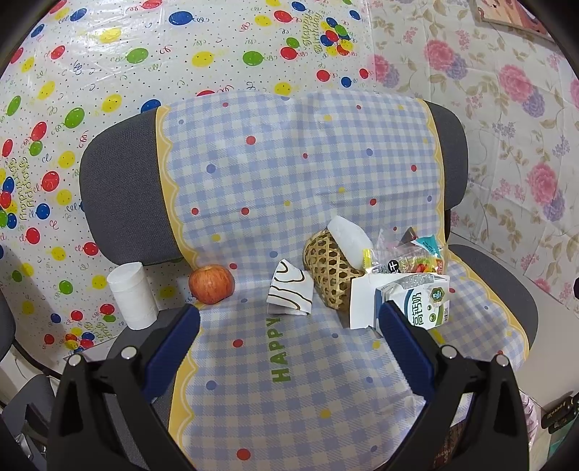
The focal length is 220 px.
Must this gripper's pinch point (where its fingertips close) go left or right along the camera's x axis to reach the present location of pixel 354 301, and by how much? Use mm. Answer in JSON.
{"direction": "right", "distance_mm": 86}

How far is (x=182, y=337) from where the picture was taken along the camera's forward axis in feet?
0.286

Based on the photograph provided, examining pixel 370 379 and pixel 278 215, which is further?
pixel 278 215

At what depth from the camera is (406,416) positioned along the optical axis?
0.173 metres

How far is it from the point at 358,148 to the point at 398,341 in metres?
0.375

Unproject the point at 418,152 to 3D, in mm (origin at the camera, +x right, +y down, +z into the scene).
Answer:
(280, -200, 396)

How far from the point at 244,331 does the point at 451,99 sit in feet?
2.596

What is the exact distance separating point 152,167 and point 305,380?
1.271 feet

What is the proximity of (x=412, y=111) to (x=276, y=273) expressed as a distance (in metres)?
0.458

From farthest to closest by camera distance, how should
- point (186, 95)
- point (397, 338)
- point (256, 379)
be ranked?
point (186, 95), point (256, 379), point (397, 338)

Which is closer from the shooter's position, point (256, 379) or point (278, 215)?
point (256, 379)

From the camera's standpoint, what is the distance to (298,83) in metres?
0.484

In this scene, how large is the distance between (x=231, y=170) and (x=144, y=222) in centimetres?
17.5

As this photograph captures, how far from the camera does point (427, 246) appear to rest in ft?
0.975

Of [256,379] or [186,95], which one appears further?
[186,95]

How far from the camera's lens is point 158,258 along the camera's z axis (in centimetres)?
35.5

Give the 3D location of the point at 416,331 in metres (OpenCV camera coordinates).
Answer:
(0.053, 0.036, 0.078)

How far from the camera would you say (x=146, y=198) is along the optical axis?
1.024 ft

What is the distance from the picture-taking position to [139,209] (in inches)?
12.36

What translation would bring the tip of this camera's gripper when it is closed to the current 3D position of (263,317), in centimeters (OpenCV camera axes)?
(-4.1, 8.0, 20.9)

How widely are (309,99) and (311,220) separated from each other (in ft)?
0.732

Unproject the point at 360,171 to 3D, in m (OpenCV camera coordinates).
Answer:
(0.134, -0.137, 0.389)

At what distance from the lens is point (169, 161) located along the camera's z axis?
308 millimetres

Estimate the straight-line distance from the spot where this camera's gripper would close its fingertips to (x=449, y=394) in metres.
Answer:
0.101

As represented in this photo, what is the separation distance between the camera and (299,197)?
375 mm

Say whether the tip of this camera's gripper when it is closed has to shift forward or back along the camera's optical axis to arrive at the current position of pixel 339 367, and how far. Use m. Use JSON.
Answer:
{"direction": "forward", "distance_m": 0.113}

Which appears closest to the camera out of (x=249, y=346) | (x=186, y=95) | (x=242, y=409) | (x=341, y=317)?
(x=242, y=409)
